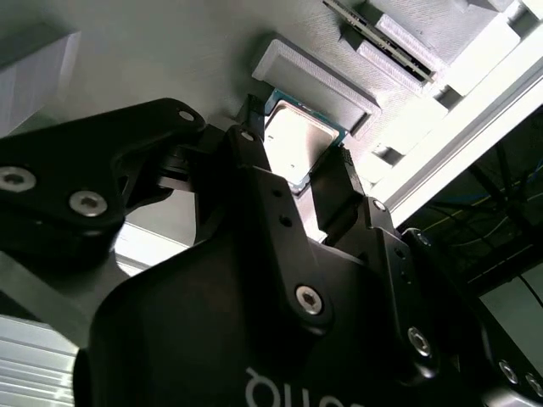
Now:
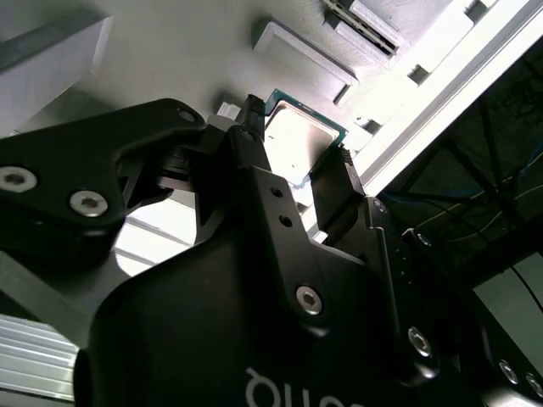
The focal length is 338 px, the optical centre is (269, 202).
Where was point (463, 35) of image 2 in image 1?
[507, 53]
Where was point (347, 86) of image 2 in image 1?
[367, 114]
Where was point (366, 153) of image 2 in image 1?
[385, 184]
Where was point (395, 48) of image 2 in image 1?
[431, 73]
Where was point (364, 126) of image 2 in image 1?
[382, 155]
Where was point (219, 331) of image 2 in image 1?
on the gripper
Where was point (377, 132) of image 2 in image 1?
[398, 162]
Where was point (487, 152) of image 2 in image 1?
[494, 156]
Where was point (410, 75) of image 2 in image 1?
[438, 98]
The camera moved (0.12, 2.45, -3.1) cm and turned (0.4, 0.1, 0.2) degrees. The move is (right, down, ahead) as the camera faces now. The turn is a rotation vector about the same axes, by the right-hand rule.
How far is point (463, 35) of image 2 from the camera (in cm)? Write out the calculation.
Same point in image 1: (507, 53)
Lens distortion: small
With the camera's turn undone = (507, 53) rotated by (-0.4, -0.1, -0.2) degrees = (505, 55)
Shift in x = 505 - 463 = 42 px
Pixels from centre = 505 - 269 = 236 px
Depth = (focal length × move right - pixels from centre × move ahead) / shift = (338 × 0.12 - 236 × (-3.1)) / 42 = (40.56 - (-731.6)) / 42 = 772.16 / 42 = 18.4 cm
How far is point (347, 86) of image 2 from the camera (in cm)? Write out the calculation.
Same point in image 1: (367, 114)
Lens distortion: small
With the camera's turn undone = (367, 114) rotated by (-0.4, -0.1, -0.2) degrees = (366, 116)
Shift in y = 116 - 86 = 30 px
Pixels from centre = 116 - 202 = -86 px
Depth = (focal length × move down - pixels from centre × move ahead) / shift = (338 × 2.45 - (-86) × (-3.1)) / 30 = (828.1 - 266.6) / 30 = 561.5 / 30 = 18.7 cm
